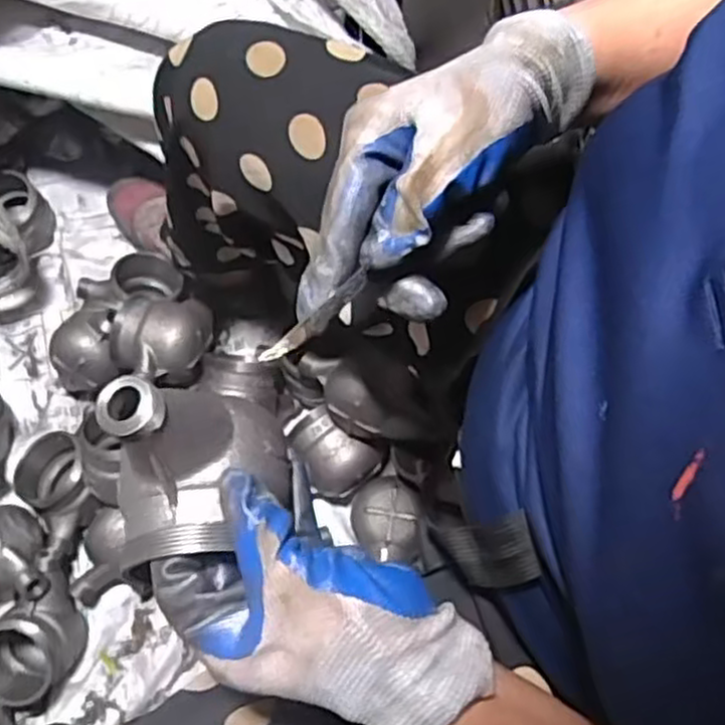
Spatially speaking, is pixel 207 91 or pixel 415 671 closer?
pixel 415 671

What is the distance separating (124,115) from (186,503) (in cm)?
52.0

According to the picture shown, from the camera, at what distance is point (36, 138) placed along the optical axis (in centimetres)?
90.0

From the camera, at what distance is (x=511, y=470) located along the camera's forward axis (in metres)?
0.353

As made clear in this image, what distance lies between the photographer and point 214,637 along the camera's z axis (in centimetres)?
31.0

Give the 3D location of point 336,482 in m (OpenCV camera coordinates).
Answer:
(-0.027, 0.120, 0.756)

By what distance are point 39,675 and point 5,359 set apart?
1.135 feet

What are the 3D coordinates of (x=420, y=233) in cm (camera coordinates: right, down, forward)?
(2.5, -5.6, 32.5)

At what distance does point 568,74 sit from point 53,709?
73.9 cm

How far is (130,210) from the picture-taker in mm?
855

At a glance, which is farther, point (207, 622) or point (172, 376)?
point (172, 376)

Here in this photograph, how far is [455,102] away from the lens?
1.035 feet

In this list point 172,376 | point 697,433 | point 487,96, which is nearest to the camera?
point 697,433

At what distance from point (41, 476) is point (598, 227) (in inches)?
26.20

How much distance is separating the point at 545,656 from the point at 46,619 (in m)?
0.532

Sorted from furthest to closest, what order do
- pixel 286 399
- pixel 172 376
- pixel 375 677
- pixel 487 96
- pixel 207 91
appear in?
pixel 286 399 > pixel 172 376 > pixel 207 91 > pixel 487 96 > pixel 375 677

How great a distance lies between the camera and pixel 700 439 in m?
0.229

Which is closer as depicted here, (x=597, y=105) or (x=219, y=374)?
(x=597, y=105)

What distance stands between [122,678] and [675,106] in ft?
2.392

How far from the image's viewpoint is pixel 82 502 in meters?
0.746

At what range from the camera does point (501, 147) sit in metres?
0.321

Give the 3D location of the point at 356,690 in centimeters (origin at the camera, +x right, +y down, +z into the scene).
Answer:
(-0.2, 12.5, 28.9)

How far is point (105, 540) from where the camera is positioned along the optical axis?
2.394ft
